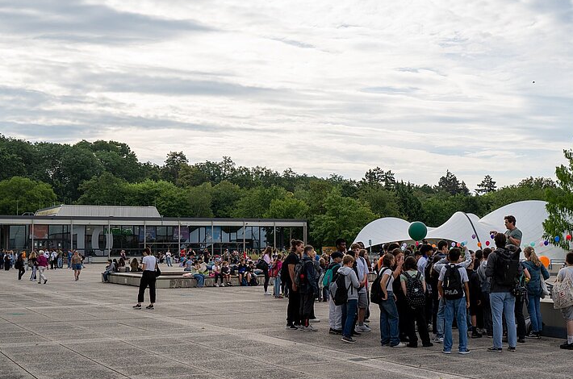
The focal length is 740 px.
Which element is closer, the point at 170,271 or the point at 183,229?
the point at 170,271

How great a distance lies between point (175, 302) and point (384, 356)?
11776mm

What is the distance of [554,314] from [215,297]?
13.1 m

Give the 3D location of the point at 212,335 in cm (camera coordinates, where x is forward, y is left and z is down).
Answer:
(1388, 138, 273)

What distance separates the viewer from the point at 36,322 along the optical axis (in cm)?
1626

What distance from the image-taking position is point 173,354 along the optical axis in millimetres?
11446

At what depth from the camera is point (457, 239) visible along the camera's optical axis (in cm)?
7350

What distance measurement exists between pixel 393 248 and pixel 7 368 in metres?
7.28

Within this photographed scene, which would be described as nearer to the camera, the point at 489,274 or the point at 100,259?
the point at 489,274

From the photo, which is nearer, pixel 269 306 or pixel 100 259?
pixel 269 306

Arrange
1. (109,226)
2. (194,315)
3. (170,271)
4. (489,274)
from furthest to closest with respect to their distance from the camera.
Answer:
(109,226), (170,271), (194,315), (489,274)

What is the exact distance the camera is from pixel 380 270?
42.9 ft

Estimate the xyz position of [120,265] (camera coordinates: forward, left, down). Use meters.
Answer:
(39.18, 8.72, 4.02)

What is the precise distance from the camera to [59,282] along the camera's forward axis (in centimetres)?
3492

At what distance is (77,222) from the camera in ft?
238

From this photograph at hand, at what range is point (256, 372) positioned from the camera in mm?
9909

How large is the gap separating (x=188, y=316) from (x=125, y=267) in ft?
77.3

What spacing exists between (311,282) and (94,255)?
6348 centimetres

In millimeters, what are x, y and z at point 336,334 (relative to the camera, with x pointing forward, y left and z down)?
(14172, -956, 2791)

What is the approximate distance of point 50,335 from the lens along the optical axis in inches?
546

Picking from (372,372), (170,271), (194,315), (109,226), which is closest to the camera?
(372,372)

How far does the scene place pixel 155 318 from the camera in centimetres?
1727

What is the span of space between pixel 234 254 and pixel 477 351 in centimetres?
4194
